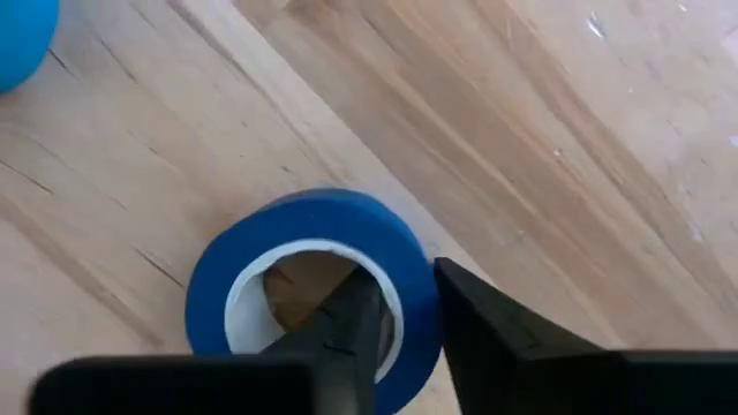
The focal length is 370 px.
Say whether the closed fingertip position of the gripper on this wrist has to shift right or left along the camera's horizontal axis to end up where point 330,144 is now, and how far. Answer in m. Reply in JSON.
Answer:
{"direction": "left", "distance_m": 0.024}

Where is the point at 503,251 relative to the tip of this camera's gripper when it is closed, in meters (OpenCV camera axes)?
(0.028, -0.005, 0.002)

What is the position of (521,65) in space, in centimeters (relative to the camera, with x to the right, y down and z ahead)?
(4.0, -4.0, 10.3)

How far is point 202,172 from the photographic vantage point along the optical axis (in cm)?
11.0

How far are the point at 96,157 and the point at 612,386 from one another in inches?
5.29

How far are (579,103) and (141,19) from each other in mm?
125

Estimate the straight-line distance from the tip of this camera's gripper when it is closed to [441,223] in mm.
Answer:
17

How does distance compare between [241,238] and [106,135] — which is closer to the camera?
[241,238]

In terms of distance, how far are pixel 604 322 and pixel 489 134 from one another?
0.225ft

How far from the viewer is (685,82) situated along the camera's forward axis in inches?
4.02

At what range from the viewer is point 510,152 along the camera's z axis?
0.107 m

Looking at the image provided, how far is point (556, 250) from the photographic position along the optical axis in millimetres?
111

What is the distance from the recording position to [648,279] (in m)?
0.112

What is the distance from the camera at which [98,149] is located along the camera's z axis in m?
0.110

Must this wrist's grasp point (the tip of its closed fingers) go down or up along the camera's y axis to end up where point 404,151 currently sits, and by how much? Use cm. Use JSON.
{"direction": "up", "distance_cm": 3.5}

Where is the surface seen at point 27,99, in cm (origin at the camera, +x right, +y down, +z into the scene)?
(-10.2, -3.2, 10.8)

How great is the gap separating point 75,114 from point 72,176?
0.019m

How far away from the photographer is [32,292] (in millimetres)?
118

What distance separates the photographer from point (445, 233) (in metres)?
0.111

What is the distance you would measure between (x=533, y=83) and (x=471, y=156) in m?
0.026

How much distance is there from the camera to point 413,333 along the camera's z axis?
0.298 ft

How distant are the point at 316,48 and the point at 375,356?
8.2cm

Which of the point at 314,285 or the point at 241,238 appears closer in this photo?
the point at 241,238

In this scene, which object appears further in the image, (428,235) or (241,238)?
(428,235)

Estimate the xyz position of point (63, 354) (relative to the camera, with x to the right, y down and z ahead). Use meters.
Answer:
(-0.103, 0.048, 0.121)
